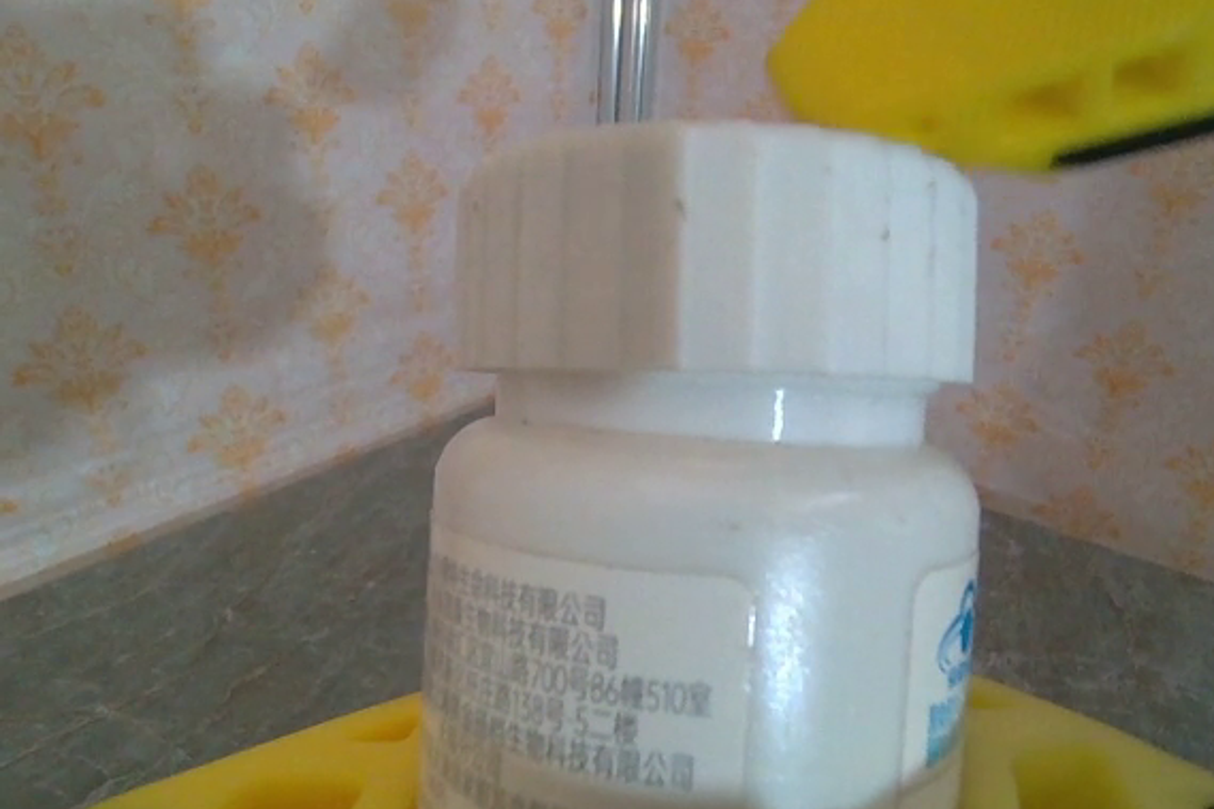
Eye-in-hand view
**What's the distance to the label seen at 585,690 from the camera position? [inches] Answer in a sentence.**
The label seen at 585,690 lies at roughly 2 inches from the camera.

